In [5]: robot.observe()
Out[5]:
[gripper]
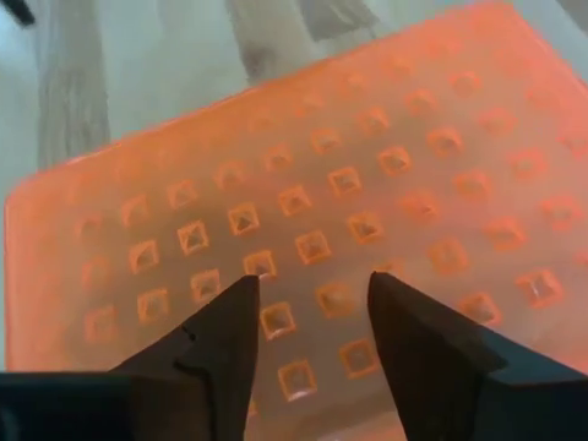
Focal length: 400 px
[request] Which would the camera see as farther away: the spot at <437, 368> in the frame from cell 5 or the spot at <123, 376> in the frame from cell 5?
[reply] The spot at <437, 368> in the frame from cell 5.
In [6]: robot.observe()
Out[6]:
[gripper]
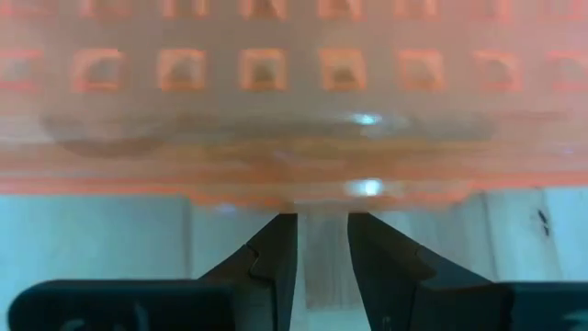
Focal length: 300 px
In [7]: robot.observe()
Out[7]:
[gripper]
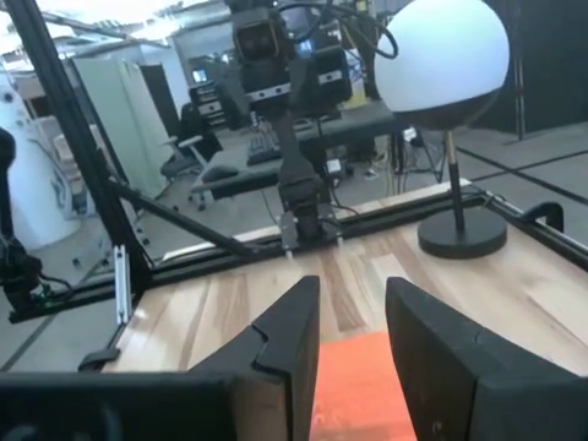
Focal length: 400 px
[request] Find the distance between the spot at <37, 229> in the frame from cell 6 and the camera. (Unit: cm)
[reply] It's about 11.2 centimeters away.
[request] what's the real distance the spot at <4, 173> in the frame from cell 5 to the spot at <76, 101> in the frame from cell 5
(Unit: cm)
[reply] They're about 5.9 centimeters apart.
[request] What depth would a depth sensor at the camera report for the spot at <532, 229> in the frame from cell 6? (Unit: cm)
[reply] 12.0 centimeters, roughly.
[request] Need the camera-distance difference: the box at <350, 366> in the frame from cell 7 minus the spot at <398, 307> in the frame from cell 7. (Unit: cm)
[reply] Looks like 31.0 centimeters.
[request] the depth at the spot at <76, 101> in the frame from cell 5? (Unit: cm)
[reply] 23.5 centimeters from the camera.
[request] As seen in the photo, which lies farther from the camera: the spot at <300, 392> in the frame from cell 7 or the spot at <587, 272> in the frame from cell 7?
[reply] The spot at <587, 272> in the frame from cell 7 is further.
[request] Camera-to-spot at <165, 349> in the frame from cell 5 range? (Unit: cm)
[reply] About 6.5 centimeters from the camera.
